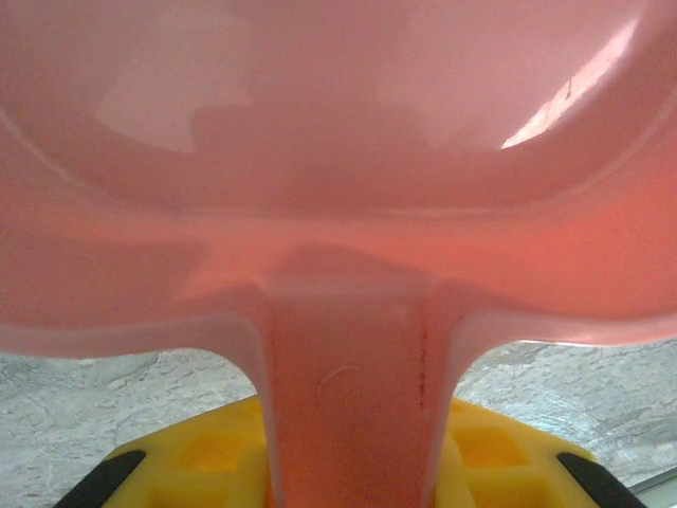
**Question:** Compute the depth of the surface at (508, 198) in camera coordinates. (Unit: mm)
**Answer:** 82 mm.

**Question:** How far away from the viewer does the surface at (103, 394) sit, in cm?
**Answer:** 12.1 cm.

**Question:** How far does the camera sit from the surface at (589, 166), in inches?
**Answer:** 3.1 in.

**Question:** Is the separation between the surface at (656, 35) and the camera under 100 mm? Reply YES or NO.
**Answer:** YES.

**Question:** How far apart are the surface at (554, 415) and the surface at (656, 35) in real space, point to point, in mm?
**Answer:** 117 mm.

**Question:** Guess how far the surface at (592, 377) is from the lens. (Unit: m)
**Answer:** 0.130 m.

